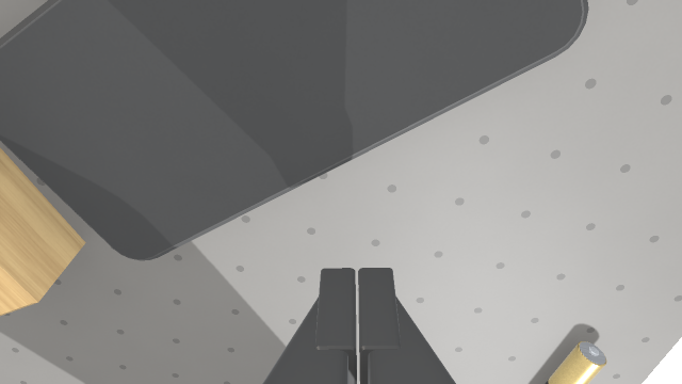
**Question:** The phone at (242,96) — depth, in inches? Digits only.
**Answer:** 4.7

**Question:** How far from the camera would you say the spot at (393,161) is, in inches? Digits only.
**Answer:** 5.4

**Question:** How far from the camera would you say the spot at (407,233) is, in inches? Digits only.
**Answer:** 5.9

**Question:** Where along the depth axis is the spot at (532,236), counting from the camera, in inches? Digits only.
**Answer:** 5.9

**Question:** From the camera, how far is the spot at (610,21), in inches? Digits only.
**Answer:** 4.5

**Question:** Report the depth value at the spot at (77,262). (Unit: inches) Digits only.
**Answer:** 6.4

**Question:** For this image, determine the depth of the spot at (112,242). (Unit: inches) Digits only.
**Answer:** 5.8

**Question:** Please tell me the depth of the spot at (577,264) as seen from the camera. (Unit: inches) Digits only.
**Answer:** 6.1

